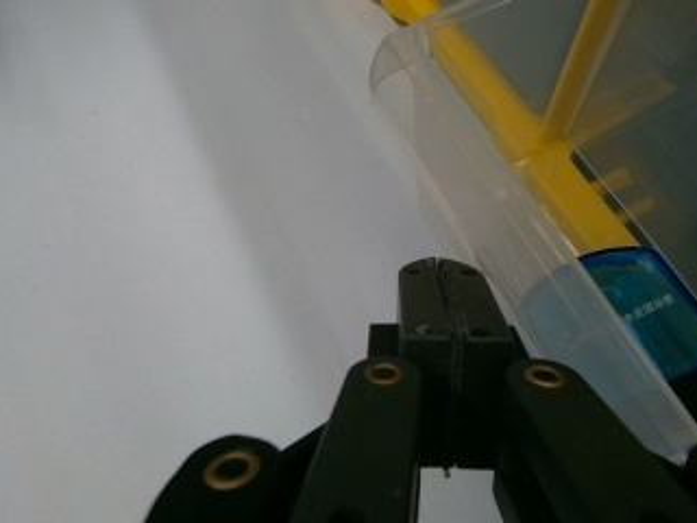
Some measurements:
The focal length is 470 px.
The camera is separated from the surface at 362,88 by 236 millimetres.
Of the surface at 90,454 and the surface at 9,162, the shallower in depth is the surface at 90,454.
Along the camera's viewing axis, the surface at 279,347 is 192 millimetres out.
The surface at 438,303 appears at a camera distance of 90 millimetres.
